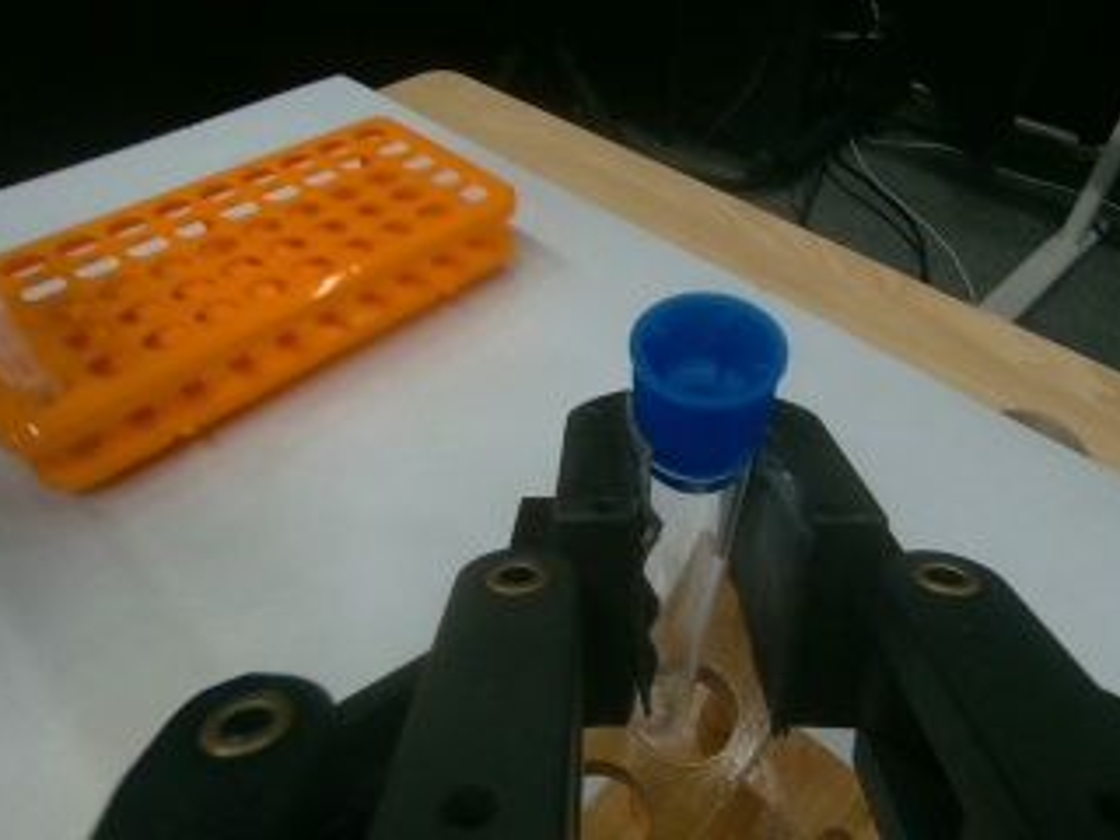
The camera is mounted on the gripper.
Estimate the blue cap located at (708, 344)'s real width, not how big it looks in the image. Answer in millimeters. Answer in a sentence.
A gripper closing on the blue cap located at (708, 344) needs an opening of about 12 millimeters.
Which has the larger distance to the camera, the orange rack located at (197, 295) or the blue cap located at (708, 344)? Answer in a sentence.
Of the orange rack located at (197, 295) and the blue cap located at (708, 344), the one sitting further away is the orange rack.
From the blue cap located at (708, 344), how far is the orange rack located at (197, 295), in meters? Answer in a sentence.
The distance separating the blue cap located at (708, 344) and the orange rack located at (197, 295) is roughly 0.322 meters.
